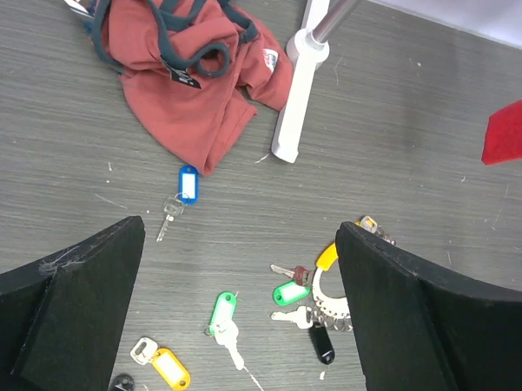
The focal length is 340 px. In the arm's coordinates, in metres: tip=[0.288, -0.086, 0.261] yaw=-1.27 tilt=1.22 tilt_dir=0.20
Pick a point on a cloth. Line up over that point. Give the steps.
Cloth: at (503, 134)
Where the gripper would land: (176, 270)
Offset right in the picture ≈ 0.327 m
Offset up in the picture ≈ 0.145 m
Picture right, in the arm's axes = (cos(yaw), sin(yaw)) = (cos(-1.27), sin(-1.27)) = (0.296, -0.955)
Picture up, in the arm's axes = (-sin(yaw), cos(yaw)) = (0.955, 0.296)
Move = offset right * picture right + offset up * picture up = 0.327 * (0.296, -0.955) + 0.145 * (0.955, 0.296) = (0.235, -0.269) m
Goal = tip + move = (0.288, -0.086) + (0.235, -0.269) = (0.523, -0.355) m
Length of the move = sqrt(0.235^2 + (-0.269)^2) = 0.357 m
Lined up to begin with (within 0.02 m)? 0.357 >= 0.02, so no
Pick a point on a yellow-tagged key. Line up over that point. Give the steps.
Yellow-tagged key: at (166, 363)
Where the gripper would land: (176, 270)
Offset right in the picture ≈ -0.004 m
Offset up in the picture ≈ -0.093 m
Picture right, in the arm's axes = (cos(yaw), sin(yaw)) = (cos(-1.27), sin(-1.27)) = (0.296, -0.955)
Picture up, in the arm's axes = (-sin(yaw), cos(yaw)) = (0.955, 0.296)
Move = offset right * picture right + offset up * picture up = -0.004 * (0.296, -0.955) + (-0.093) * (0.955, 0.296) = (-0.090, -0.024) m
Goal = tip + move = (0.288, -0.086) + (-0.090, -0.024) = (0.198, -0.110) m
Length of the move = sqrt((-0.090)^2 + (-0.024)^2) = 0.093 m
Lined up to begin with (within 0.02 m)? 0.093 >= 0.02, so no
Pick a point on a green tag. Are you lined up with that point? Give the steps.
Green tag: at (289, 292)
Where the gripper would land: (176, 270)
Offset right in the picture ≈ 0.135 m
Offset up in the picture ≈ -0.021 m
Picture right, in the arm's axes = (cos(yaw), sin(yaw)) = (cos(-1.27), sin(-1.27)) = (0.296, -0.955)
Picture up, in the arm's axes = (-sin(yaw), cos(yaw)) = (0.955, 0.296)
Move = offset right * picture right + offset up * picture up = 0.135 * (0.296, -0.955) + (-0.021) * (0.955, 0.296) = (0.020, -0.135) m
Goal = tip + move = (0.288, -0.086) + (0.020, -0.135) = (0.308, -0.221) m
Length of the move = sqrt(0.020^2 + (-0.135)^2) = 0.136 m
Lined up (within 0.02 m)? 0.136 >= 0.02, so no
